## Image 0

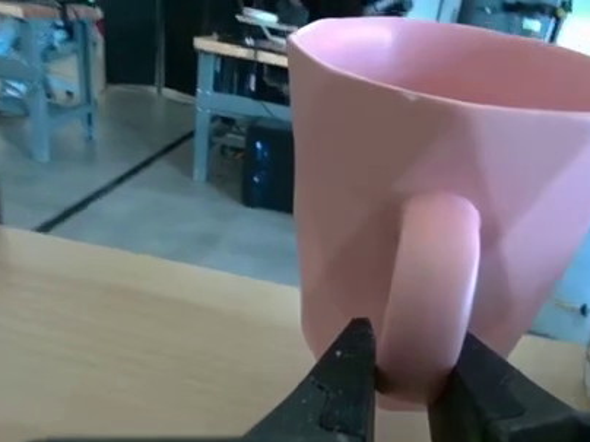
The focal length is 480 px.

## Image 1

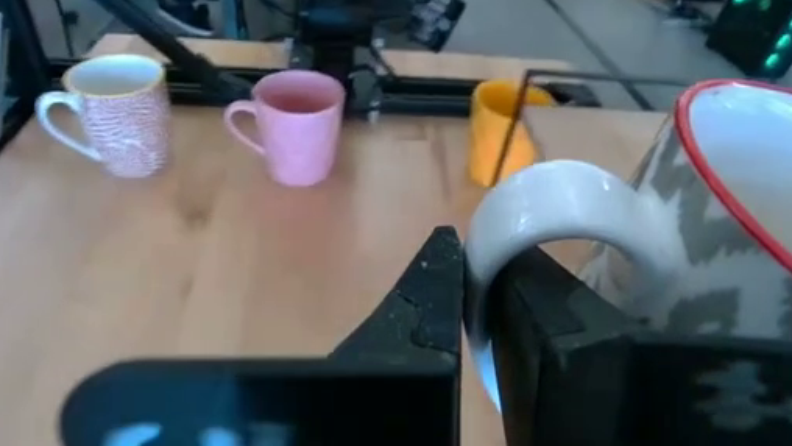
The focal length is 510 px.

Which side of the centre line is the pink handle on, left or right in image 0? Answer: Right
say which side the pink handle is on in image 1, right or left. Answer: Left
